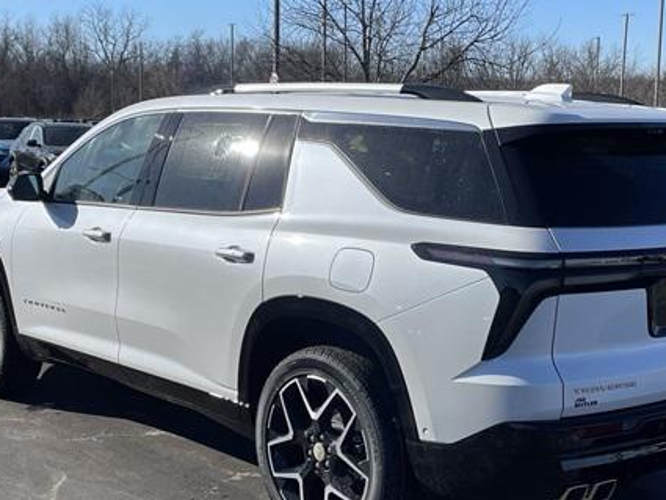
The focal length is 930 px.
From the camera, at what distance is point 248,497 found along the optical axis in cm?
442

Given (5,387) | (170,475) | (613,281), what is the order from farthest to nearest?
(5,387)
(170,475)
(613,281)

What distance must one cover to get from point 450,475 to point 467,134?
4.10 feet

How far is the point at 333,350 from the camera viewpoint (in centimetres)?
370

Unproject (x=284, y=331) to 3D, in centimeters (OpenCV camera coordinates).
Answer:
(-21, 35, 393)

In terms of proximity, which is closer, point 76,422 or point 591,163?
point 591,163

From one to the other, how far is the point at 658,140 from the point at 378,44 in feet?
42.2

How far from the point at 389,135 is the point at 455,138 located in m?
0.34

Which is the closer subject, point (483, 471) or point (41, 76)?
point (483, 471)

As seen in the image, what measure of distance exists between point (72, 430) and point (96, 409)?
0.39 m

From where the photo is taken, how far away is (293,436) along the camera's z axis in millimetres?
3895

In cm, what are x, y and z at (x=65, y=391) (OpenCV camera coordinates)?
(-175, 92, 609)

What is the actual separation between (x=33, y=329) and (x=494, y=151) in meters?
3.23

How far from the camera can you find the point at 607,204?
3340mm

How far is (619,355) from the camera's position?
325cm

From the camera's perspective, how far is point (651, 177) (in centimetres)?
355

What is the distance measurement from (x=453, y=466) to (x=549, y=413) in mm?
412

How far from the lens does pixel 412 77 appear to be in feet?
53.4

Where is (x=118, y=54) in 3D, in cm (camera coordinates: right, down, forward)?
(-1733, -1581, 7583)

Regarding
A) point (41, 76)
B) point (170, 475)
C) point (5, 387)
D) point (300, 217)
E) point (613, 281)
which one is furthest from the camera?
point (41, 76)

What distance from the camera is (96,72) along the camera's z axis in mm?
74377

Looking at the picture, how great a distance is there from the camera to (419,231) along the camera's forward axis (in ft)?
11.2

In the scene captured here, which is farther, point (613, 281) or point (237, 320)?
point (237, 320)
